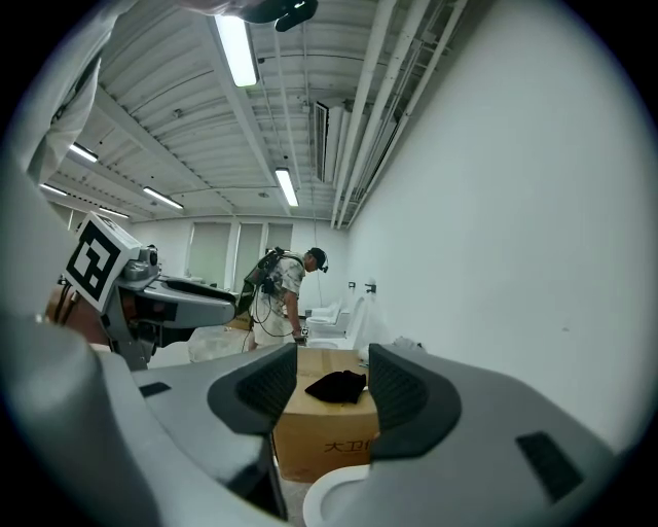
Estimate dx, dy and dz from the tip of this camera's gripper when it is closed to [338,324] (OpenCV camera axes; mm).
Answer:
(134, 894, 2339)

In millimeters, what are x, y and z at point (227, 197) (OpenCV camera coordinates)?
(-2544, -1716, 3236)

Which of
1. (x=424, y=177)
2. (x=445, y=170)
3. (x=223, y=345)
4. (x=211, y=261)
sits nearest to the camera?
(x=445, y=170)

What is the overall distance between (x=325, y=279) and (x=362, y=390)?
3.342m

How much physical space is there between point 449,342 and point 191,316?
95.9cm

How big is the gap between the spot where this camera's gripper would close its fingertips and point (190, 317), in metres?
0.128

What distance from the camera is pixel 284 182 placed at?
7.280 feet

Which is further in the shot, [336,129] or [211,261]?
[211,261]

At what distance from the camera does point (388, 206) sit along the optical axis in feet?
5.333

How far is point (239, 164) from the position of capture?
6.911ft

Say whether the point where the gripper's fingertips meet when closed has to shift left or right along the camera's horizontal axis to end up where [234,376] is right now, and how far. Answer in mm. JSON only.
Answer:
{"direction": "left", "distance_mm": 32}

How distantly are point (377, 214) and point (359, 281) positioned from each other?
117.5 centimetres

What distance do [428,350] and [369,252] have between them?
160.0 cm

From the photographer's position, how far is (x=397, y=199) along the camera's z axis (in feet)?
4.561

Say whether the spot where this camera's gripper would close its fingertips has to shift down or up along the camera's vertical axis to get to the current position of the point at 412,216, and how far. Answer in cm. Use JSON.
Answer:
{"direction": "up", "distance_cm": 44.8}

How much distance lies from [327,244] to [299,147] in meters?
2.437

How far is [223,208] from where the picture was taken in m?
3.444

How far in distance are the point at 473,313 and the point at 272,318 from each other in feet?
4.728

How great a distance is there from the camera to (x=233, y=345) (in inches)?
80.20

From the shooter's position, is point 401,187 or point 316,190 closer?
point 401,187

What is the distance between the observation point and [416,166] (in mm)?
1025

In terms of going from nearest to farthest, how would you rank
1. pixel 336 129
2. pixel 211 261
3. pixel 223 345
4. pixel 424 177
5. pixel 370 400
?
pixel 370 400, pixel 424 177, pixel 336 129, pixel 223 345, pixel 211 261

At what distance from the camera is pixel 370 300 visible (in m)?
1.976

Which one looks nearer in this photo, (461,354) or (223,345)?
(461,354)

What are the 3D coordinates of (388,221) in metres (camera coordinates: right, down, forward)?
(0.623, -0.490, 1.605)

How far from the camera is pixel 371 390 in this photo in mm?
92

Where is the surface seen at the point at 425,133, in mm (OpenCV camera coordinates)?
(716, -1015, 856)
